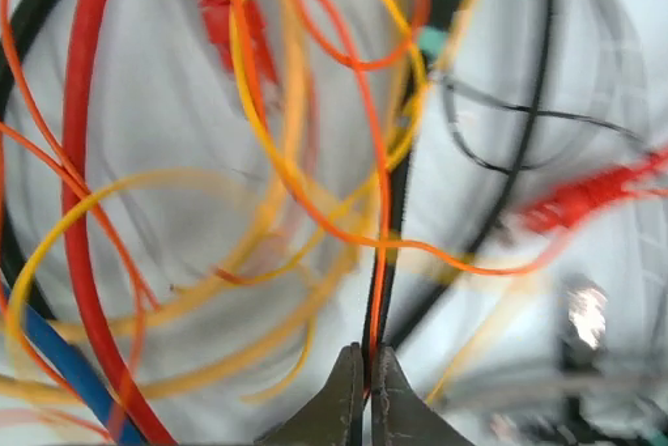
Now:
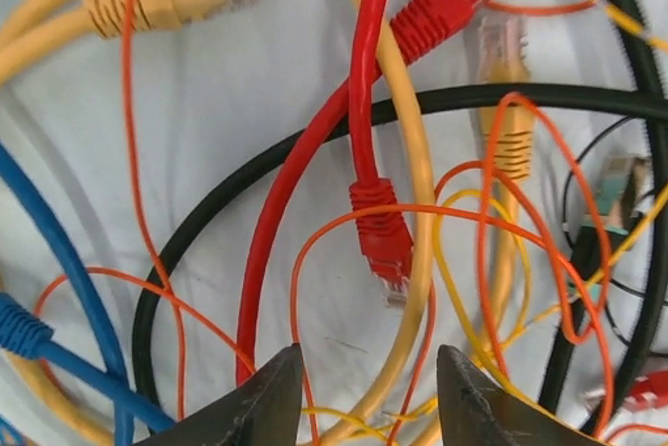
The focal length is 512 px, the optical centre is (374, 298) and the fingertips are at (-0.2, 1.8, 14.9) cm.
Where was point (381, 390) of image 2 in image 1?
[264, 221]
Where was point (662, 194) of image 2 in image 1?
out of view
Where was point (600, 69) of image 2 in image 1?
out of view
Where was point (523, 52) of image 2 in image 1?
out of view
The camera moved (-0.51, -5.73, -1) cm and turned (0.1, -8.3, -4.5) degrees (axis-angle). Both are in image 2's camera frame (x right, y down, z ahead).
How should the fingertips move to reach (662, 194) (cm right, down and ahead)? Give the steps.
Match in image 1: out of view, so can't triangulate
Depth: about 13.7 cm
Right of the camera = (x - centre x) * depth / focal length = (662 - 374) * 13.7 / 512 = 7.7 cm
Down from the camera = (y - centre y) * depth / focal length = (194 - 298) * 13.7 / 512 = -2.8 cm
Offset = (right, down, depth) - fingertips = (7.7, -2.8, 13.7) - (-0.2, 1.8, 14.9) = (7.9, -4.6, -1.2) cm
If I closed now, would that point be between the fingertips? no
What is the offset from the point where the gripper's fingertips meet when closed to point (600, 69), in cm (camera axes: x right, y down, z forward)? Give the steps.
Match in image 1: out of view, so can't triangulate
Depth: about 14.3 cm
Right of the camera = (x - centre x) * depth / focal length = (600 - 374) * 14.3 / 512 = 6.3 cm
Down from the camera = (y - centre y) * depth / focal length = (69 - 298) * 14.3 / 512 = -6.4 cm
Offset = (right, down, depth) - fingertips = (6.3, -6.4, 14.3) - (-0.2, 1.8, 14.9) = (6.5, -8.2, -0.6) cm
If I closed now, would that point be between the fingertips? no
